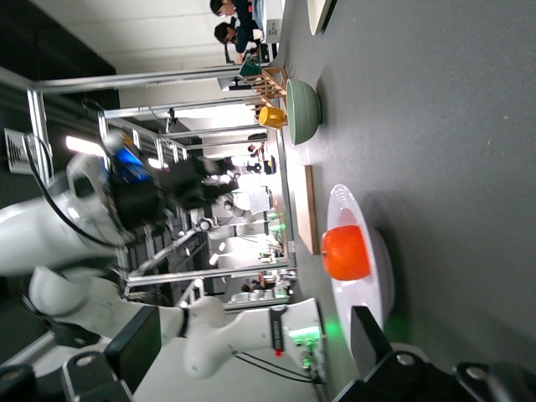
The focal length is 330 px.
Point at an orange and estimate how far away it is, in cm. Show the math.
Position in the image: (345, 259)
Edges: (339, 227), (349, 280)
Span in pixels = √((349 − 339)² + (280 − 227)²) = 54 px
Physical span ≈ 6.3 cm
Depth = focal length × physical span / span in pixels = 330 × 6.3 / 54 = 38.5 cm
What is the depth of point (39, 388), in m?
0.102
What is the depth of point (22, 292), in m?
0.544
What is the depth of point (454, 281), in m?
0.227
